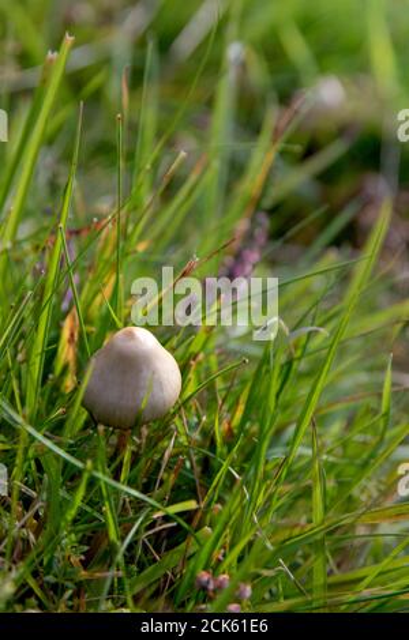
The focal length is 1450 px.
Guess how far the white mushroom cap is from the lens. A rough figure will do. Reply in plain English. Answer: The scene depth at the white mushroom cap is 0.36 metres.
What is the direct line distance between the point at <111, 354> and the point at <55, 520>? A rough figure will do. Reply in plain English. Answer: From the point at <111, 354> to the point at <55, 520> it is 0.04 metres.
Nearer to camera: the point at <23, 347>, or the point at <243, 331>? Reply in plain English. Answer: Comparing the point at <23, 347> and the point at <243, 331>, the smaller distance from the camera belongs to the point at <23, 347>.
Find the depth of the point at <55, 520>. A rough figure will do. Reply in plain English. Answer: In this image, the depth of the point at <55, 520> is roughly 0.36 metres.
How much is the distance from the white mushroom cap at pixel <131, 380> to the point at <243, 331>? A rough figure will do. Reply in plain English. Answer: The white mushroom cap at pixel <131, 380> and the point at <243, 331> sit about 0.12 metres from each other.
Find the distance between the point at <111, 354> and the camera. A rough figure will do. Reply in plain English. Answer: From the viewpoint of this photo, the point at <111, 354> is 0.36 metres away.
